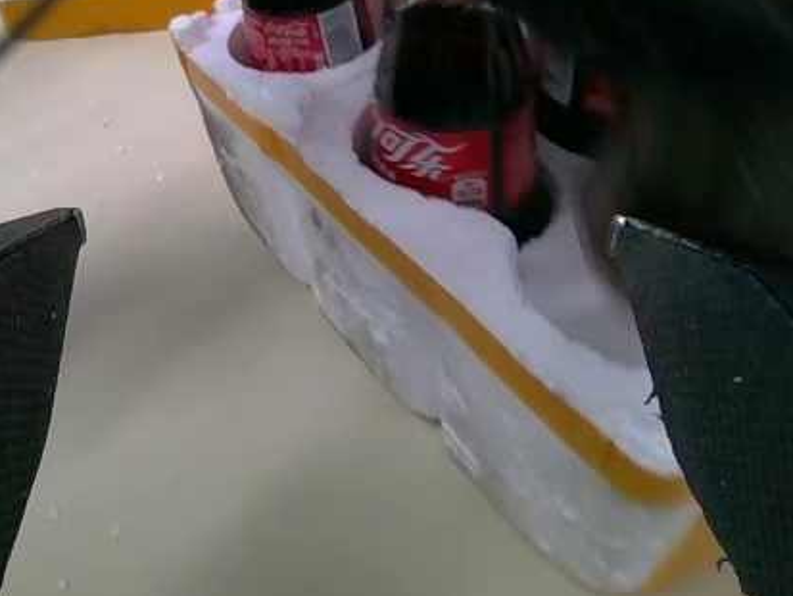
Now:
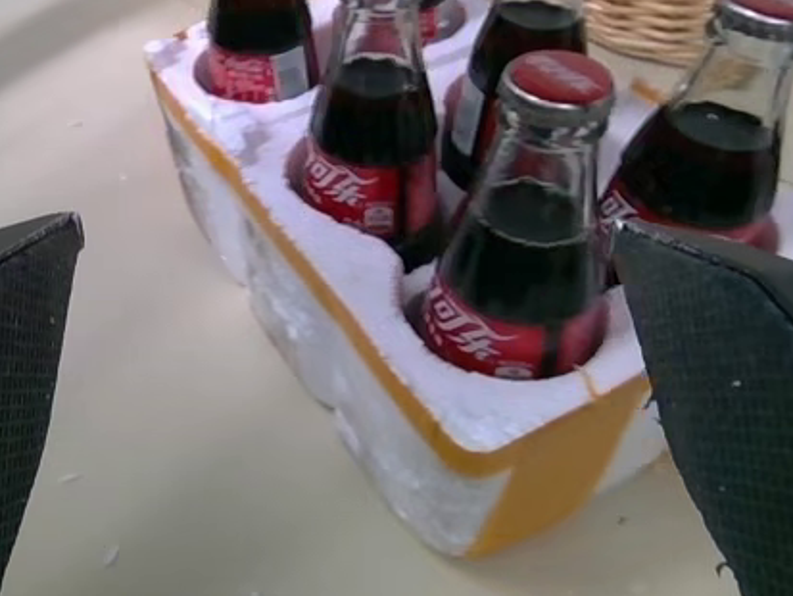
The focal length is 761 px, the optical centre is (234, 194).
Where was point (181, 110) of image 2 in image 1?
[219, 90]
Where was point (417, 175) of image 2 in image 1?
[514, 136]
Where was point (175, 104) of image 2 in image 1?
[211, 85]
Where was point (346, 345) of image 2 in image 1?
[457, 346]
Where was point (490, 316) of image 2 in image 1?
hidden
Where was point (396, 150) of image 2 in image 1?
[486, 106]
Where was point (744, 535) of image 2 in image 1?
on the gripper
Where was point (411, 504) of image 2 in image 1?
[559, 536]
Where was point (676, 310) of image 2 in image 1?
on the gripper
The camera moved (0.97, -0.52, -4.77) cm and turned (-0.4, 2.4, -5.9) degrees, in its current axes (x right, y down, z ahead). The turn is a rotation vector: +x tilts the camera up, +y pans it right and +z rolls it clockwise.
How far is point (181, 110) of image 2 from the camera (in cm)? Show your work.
Same point in image 1: (219, 90)
Lens distortion: small
Without the rotation = (219, 90) rotated by (0.4, -2.4, 5.9) degrees = (198, 82)
Disparity in y = 82 - 110 = -28 px
Pixels from centre = 82 - 194 = -112 px
Depth = (focal length * move down - pixels from centre * move ahead) / disparity = (761 * (-0.52) - (-112) * (-4.77)) / (-28) = (-395.72 - 534.24) / (-28) = -929.96 / (-28) = 33.2 cm
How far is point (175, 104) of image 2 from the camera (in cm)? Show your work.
Same point in image 1: (211, 85)
Lens distortion: small
Without the rotation = (211, 85) rotated by (0.4, -2.4, 5.9) degrees = (191, 76)
Disparity in y = 76 - 104 = -28 px
Pixels from centre = 76 - 194 = -118 px
Depth = (focal length * move down - pixels from centre * move ahead) / disparity = (761 * (-0.52) - (-118) * (-4.77)) / (-28) = (-395.72 - 562.86) / (-28) = -958.58 / (-28) = 34.2 cm
